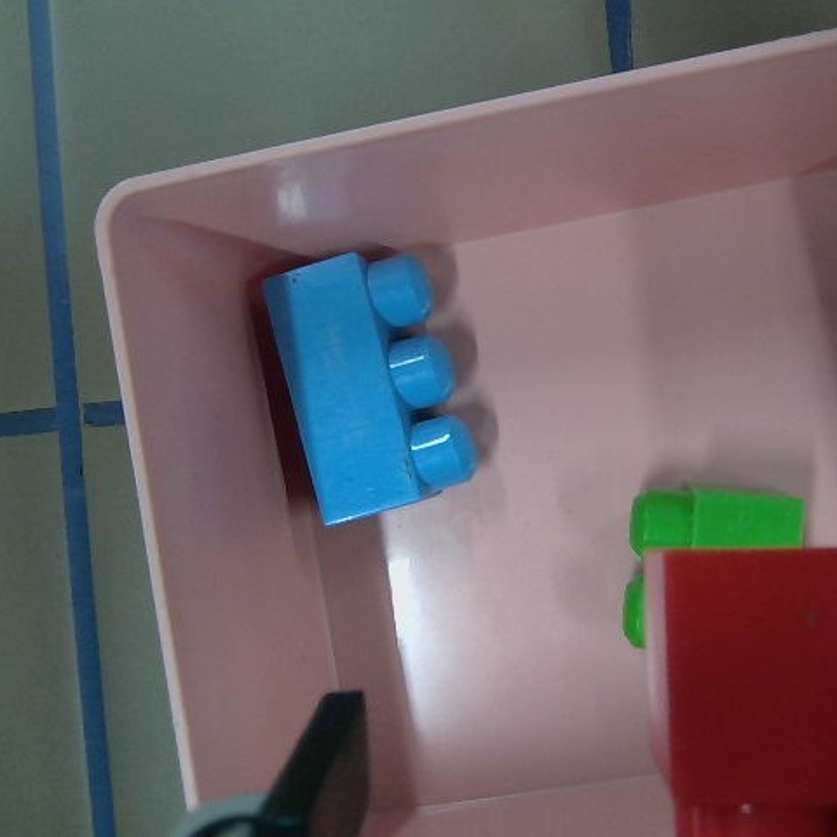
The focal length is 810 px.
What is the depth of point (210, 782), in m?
0.23
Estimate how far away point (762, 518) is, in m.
0.28
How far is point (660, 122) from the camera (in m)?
0.24
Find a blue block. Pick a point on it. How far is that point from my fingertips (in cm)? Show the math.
Where the fingertips would meet: at (595, 710), depth ≈ 16.0 cm
Blue block: at (363, 379), depth ≈ 29.7 cm
Forward = object depth − fingertip depth = 29.7 − 16.0 = 13.7 cm
Right of the fingertips ≈ -7.5 cm
Down from the fingertips ≈ -7.2 cm
Straight-line distance = √(forward² + right² + down²) = √(13.7² + (-7.5)² + (-7.2)²) = 17.2 cm
